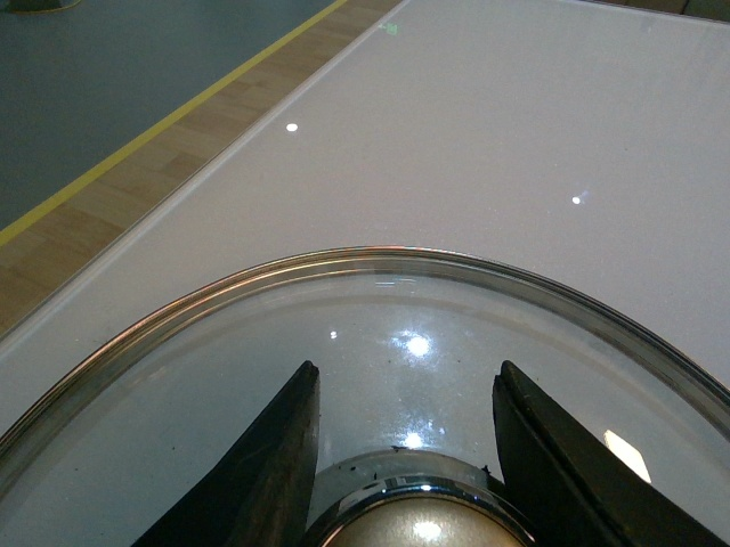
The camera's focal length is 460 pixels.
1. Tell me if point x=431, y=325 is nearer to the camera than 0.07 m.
Nope.
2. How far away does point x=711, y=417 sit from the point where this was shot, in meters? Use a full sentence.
The distance between the lens and point x=711, y=417 is 0.132 m.
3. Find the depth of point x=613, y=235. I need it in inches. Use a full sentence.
From the viewpoint of this photo, point x=613, y=235 is 8.0 in away.
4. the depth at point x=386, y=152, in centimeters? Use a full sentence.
From the viewpoint of this photo, point x=386, y=152 is 24.4 cm away.
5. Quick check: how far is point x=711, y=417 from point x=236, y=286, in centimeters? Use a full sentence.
Point x=711, y=417 and point x=236, y=286 sit about 15.5 cm from each other.
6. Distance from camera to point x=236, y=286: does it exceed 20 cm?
Nope.
